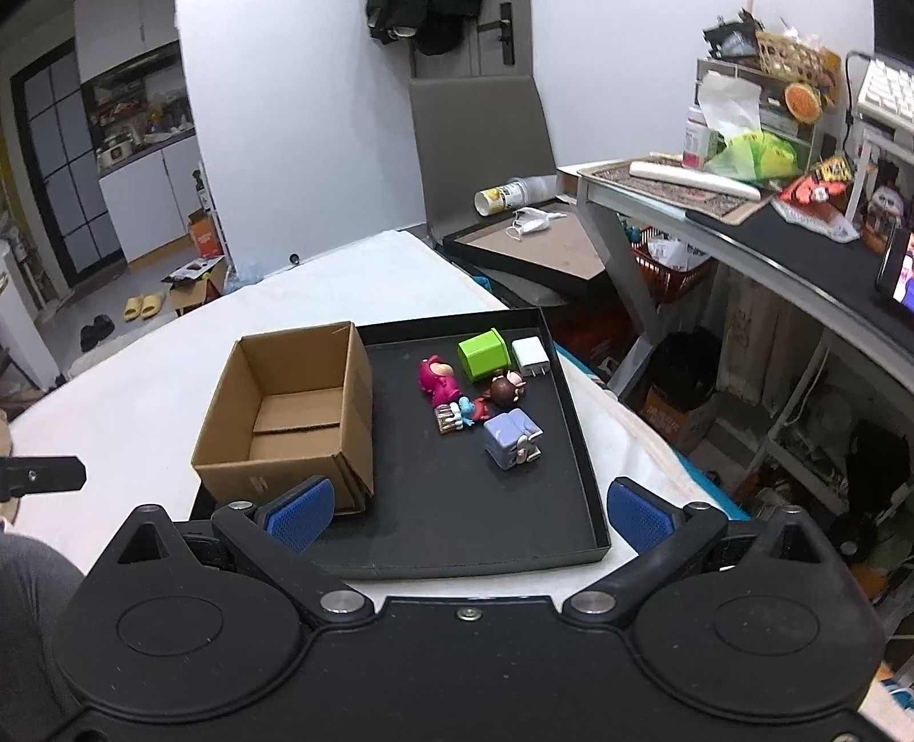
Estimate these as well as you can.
Q1. Straight-line distance, the green block near (484,354) to the lilac cube near (512,434), in mm? Just the number.
A1. 122

Q2. The lilac cube near (512,434) or the green block near (484,354): which one is nearer the camera?
A2. lilac cube

Q3. Not the length, the width: how wide is the green block near (484,354), in mm? Just the number.
A3. 57

Q4. Give me the range from the camera to the tray near (445,513). Use mm. Just the number.
A4. 404

